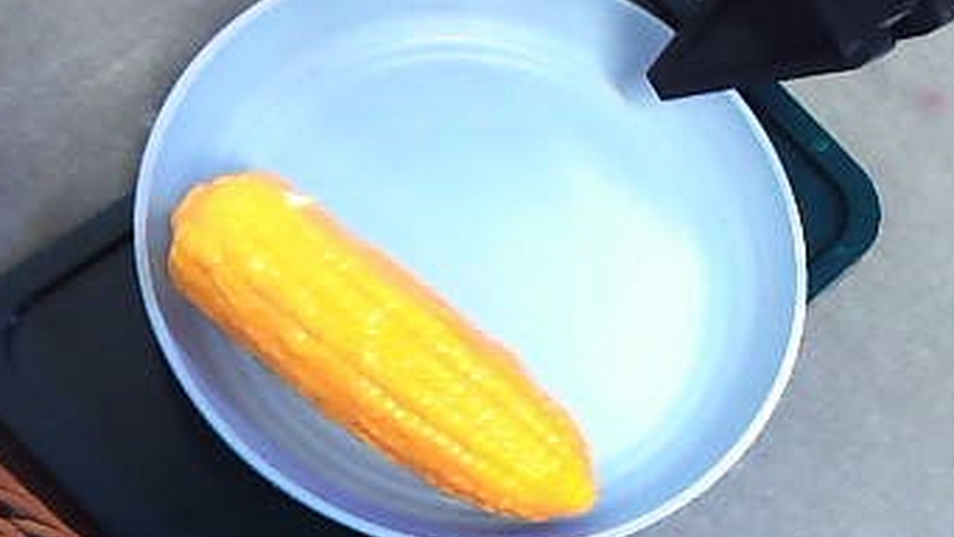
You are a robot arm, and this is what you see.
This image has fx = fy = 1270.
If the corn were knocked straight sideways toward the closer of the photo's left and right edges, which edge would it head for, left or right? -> left
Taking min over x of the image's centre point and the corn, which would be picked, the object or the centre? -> the object
